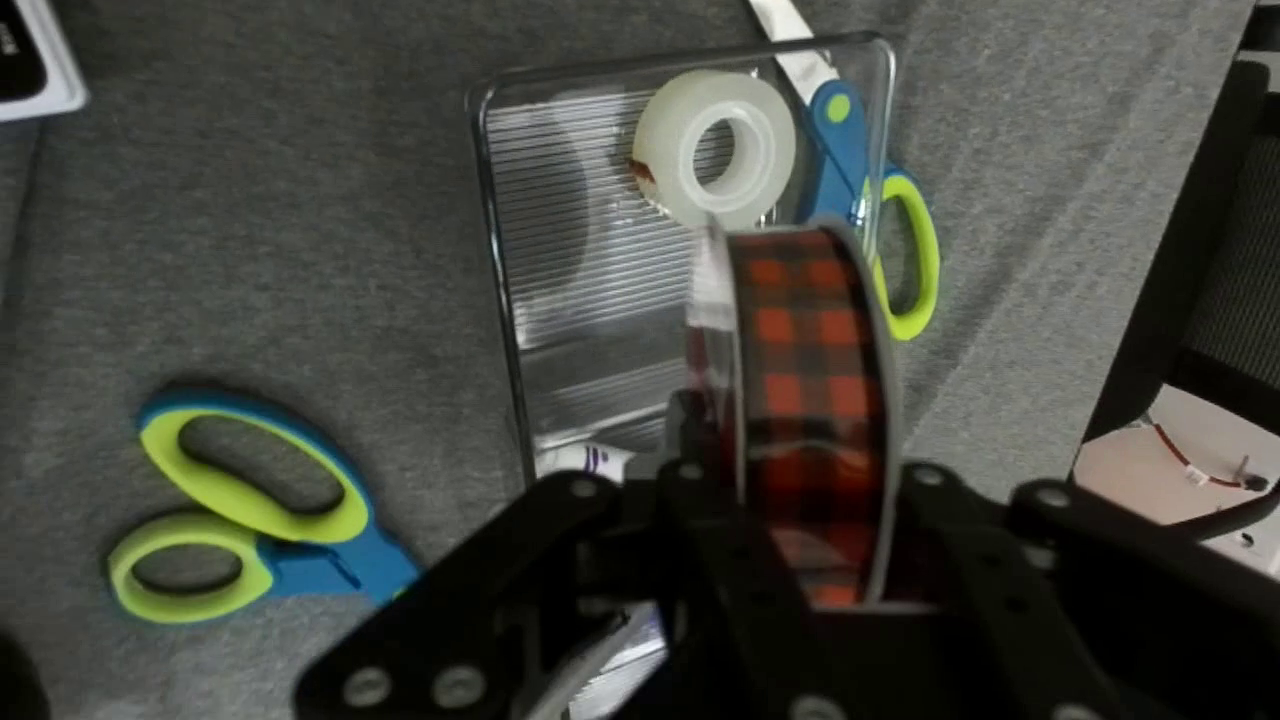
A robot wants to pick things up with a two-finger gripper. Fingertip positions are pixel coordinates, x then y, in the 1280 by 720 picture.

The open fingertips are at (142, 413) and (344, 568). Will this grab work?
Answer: No

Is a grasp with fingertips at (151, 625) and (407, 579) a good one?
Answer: No

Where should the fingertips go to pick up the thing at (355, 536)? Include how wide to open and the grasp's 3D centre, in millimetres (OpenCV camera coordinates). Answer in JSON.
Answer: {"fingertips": [[89, 515], [392, 486]], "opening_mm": 90, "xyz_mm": [-132, 46, 249]}

